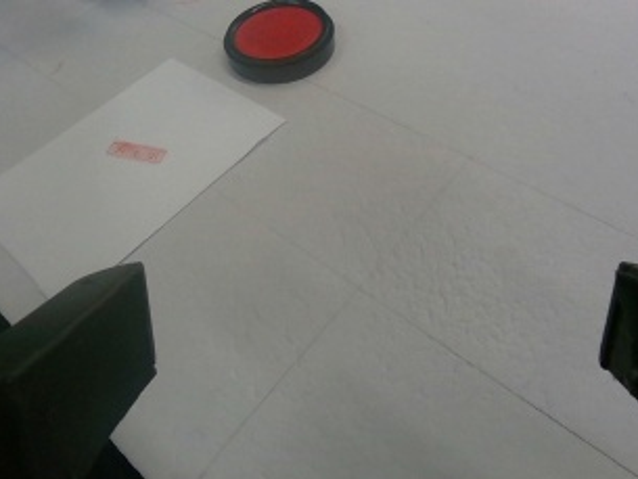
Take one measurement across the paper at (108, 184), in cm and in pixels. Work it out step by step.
Real size: about 14.6 cm
Edges: (10, 252), (237, 96)
Size in pixels = sqrt((237 - 10)^2 + (252 - 96)^2) = 275 px
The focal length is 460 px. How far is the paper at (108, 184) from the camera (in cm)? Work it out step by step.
Depth = focal length * real size / size in pixels = 460 * 14.6 / 275 = 24.4 cm
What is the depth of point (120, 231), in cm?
22.5
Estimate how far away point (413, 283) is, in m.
0.196
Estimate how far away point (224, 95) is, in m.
0.272
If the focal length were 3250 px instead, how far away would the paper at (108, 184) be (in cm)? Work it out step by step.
Depth = focal length * real size / size in pixels = 3250 * 14.6 / 275 = 172.5 cm
